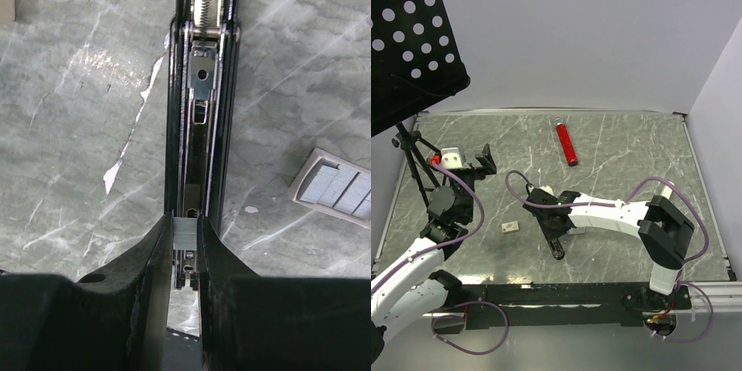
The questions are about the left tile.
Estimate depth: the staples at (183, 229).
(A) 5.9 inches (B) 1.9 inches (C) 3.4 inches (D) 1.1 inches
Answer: (A) 5.9 inches
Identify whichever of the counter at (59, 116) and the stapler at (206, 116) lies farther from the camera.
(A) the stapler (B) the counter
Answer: (B) the counter
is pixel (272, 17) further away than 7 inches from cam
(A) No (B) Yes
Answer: (A) No
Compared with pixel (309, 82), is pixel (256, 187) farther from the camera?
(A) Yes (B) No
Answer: (A) Yes
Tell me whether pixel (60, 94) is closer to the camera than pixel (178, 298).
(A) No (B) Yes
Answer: (B) Yes
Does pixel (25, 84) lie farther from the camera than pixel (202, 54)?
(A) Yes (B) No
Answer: (A) Yes
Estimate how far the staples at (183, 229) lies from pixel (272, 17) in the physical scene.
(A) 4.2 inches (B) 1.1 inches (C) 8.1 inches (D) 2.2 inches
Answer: (A) 4.2 inches
